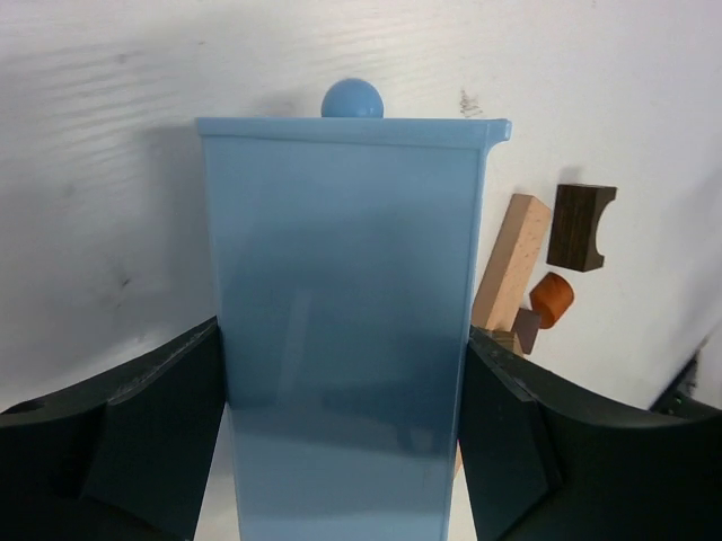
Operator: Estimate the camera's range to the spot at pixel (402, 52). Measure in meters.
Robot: Its depth is about 0.208 meters.
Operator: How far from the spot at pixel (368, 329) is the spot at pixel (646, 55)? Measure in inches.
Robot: roughly 15.1 inches
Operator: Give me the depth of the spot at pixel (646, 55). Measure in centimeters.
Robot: Somewhere near 35.3 centimeters.
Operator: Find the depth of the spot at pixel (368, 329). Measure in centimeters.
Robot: Depth: 12.0 centimeters.
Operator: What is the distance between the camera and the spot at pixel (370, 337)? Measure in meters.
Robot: 0.121 meters, roughly.
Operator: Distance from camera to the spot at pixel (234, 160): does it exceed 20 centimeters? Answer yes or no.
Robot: No
